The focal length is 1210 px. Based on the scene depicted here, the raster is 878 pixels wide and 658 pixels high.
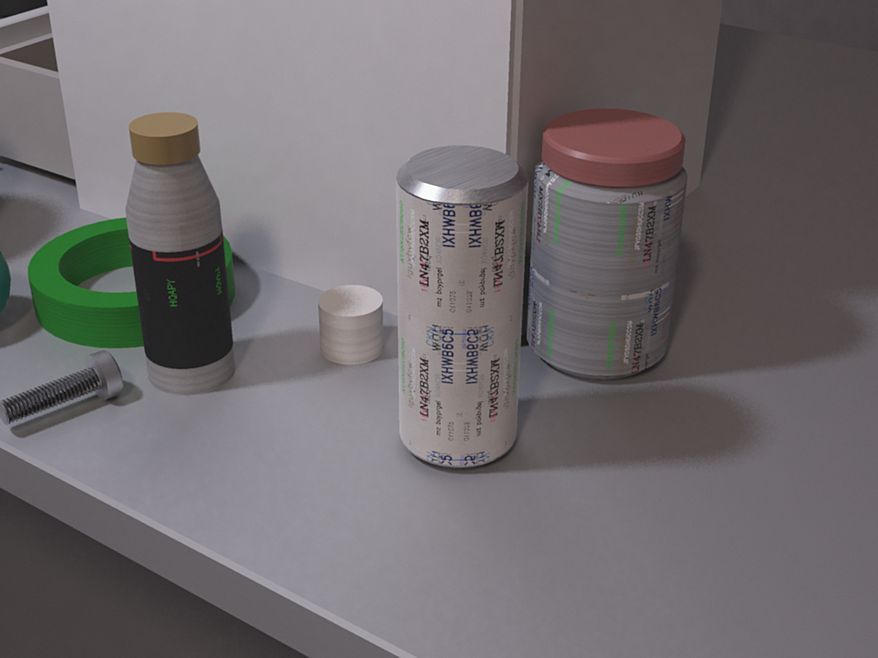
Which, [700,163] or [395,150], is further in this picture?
[700,163]

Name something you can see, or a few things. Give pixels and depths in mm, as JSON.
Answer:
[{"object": "jar", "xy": [605, 241], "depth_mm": 554}, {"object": "bolt", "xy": [66, 388], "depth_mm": 563}]

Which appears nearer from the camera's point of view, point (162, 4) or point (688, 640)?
point (688, 640)

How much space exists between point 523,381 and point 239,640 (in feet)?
3.658

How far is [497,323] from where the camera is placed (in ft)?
1.635

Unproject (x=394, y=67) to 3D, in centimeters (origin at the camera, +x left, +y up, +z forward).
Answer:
(2.2, 12.5, 58.1)

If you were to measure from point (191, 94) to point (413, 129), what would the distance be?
0.148 meters

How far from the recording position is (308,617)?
46.5 cm

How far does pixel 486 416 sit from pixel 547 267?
0.094 meters

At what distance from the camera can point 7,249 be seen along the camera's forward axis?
2.349 ft

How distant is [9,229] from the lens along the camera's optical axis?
0.739 metres

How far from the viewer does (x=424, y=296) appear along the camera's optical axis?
49.2cm

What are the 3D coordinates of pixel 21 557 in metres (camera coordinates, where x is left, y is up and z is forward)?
(0.596, -0.327, 1.736)

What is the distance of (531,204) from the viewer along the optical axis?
0.597 metres

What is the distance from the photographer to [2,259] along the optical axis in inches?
24.47

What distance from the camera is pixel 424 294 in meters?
0.491

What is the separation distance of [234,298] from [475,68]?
19.9 centimetres

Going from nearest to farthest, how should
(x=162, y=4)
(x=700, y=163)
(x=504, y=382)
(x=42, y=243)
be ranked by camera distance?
(x=504, y=382) < (x=162, y=4) < (x=42, y=243) < (x=700, y=163)
